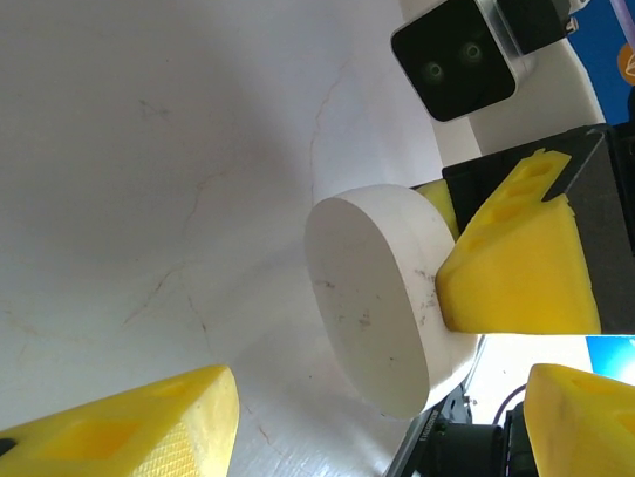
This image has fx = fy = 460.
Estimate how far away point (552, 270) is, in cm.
10.9
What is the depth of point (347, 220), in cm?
11.0
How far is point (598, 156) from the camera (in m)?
0.126
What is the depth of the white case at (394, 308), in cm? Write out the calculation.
Real size: about 5.6 cm
Edge pixels: (364, 187), (420, 411)
Size in pixels = sqrt((420 - 364)^2 + (411 - 187)^2) = 231 px
Depth = focal length * real size / size in pixels = 460 * 5.6 / 231 = 11.2 cm
